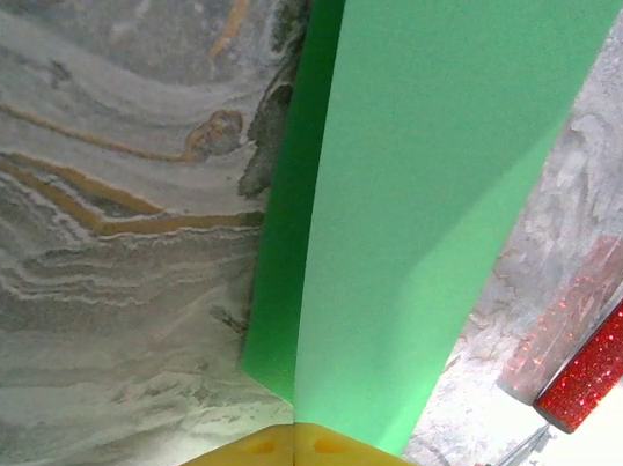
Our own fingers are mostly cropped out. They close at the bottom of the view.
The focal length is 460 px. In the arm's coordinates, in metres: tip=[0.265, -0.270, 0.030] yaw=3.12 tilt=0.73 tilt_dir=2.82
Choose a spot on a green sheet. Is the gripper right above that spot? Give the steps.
Green sheet: at (452, 97)
Spot straight below the gripper: (240, 397)
Gap right in the image ≈ 0.050 m
Gap up in the image ≈ 0.059 m
Image right, in the arm's axes = (cos(yaw), sin(yaw)) = (cos(3.12), sin(3.12)) = (-1.000, 0.022)
Image up, in the arm's axes = (-sin(yaw), cos(yaw)) = (-0.022, -1.000)
Move = gap right × image right + gap up × image up = 0.050 × (-1.000, 0.022) + 0.059 × (-0.022, -1.000) = (-0.051, -0.058) m
Target = tip + move = (0.265, -0.270) + (-0.051, -0.058) = (0.214, -0.328) m
Length of the move = √((-0.051)² + (-0.058)²) = 0.077 m
Lined up (within 0.02 m)? 0.077 ≥ 0.02, so no
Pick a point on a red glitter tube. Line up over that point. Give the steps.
Red glitter tube: at (618, 341)
Spot straight below the gripper: (240, 397)
Gap right in the image ≈ 0.386 m
Gap up in the image ≈ -0.213 m (measured parallel to the ground, though from here the point appears above the landing spot)
Image right, in the arm's axes = (cos(yaw), sin(yaw)) = (cos(3.12), sin(3.12)) = (-1.000, 0.022)
Image up, in the arm's axes = (-sin(yaw), cos(yaw)) = (-0.022, -1.000)
Move = gap right × image right + gap up × image up = 0.386 × (-1.000, 0.022) + (-0.213) × (-0.022, -1.000) = (-0.381, 0.221) m
Target = tip + move = (0.265, -0.270) + (-0.381, 0.221) = (-0.116, -0.049) m
Length of the move = √((-0.381)² + 0.221²) = 0.440 m
Lined up before moving (within 0.02 m)? 0.440 ≥ 0.02, so no
